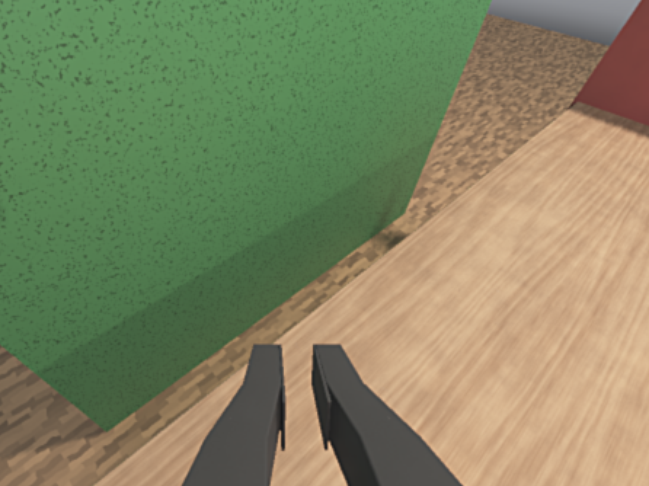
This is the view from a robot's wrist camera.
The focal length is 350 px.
depth offset the surface at [478, 13] relative to the surface at [265, 198]: 10.6 inches
distant one of the surface at [133, 329], the surface at [166, 339]: the surface at [166, 339]
the surface at [204, 149] depth from viewpoint: 22.9 inches
the surface at [576, 464] z distance from camera: 14.9 inches
measured depth of the surface at [579, 210]: 27.3 inches
